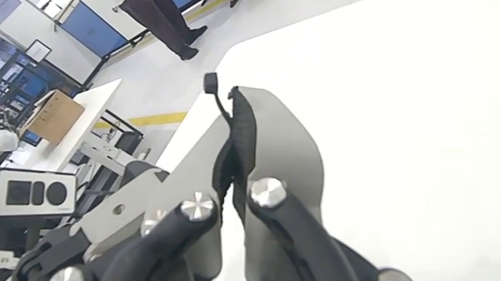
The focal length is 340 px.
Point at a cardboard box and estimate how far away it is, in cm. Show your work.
Pixel: (56, 114)
Opposite edges: (38, 136), (68, 97)
Apparent size = √((68 - 38)² + (136 - 97)²) = 49 px
Actual size ≈ 22.3 cm
Distance from the camera = focal length · actual size / apparent size = 340 · 22.3 / 49 = 154.7 cm
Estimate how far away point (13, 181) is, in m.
0.240
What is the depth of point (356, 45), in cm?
44.7
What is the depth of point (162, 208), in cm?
8.8
